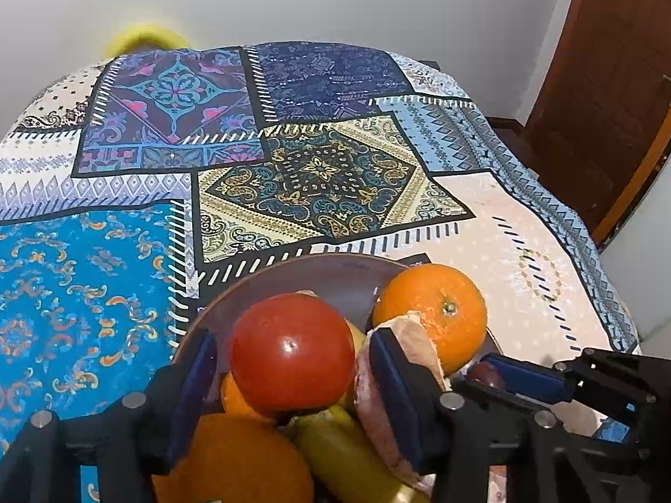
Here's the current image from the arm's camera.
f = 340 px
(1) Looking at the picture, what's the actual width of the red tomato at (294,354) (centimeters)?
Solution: It measures about 4.7 cm.
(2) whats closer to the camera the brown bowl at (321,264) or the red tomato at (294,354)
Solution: The red tomato.
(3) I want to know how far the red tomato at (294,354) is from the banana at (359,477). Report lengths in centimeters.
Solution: Straight line: 6.4 cm.
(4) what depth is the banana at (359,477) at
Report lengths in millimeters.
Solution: Its depth is about 112 mm.
